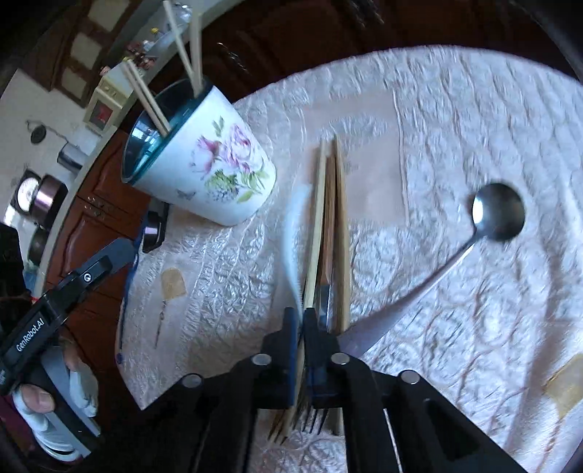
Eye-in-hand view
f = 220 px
Q: What's the range from the camera to the spot at (195, 152)?
A: 3.5cm
B: 6.9cm
C: 13.8cm
D: 1.7cm
A: C
Q: What's the range from the camera to the spot at (183, 259)?
A: 5.7cm
B: 12.0cm
C: 25.1cm
D: 2.7cm
A: C
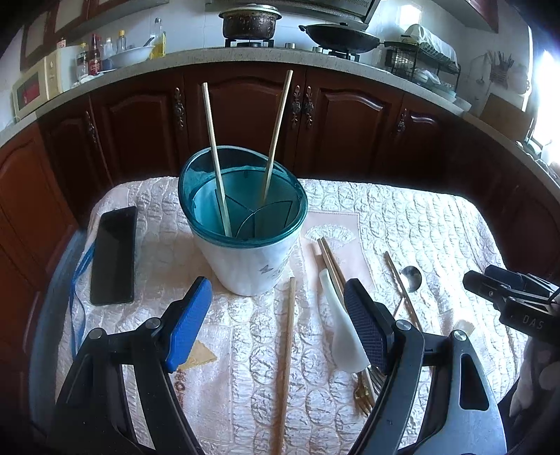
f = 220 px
Q: What's the range from the camera to the spot at (341, 284)?
A: 26.5cm
B: 16.2cm
A: A
Q: What's the range from the camera to the spot at (309, 404)?
A: 16.3cm
B: 27.6cm
A: A
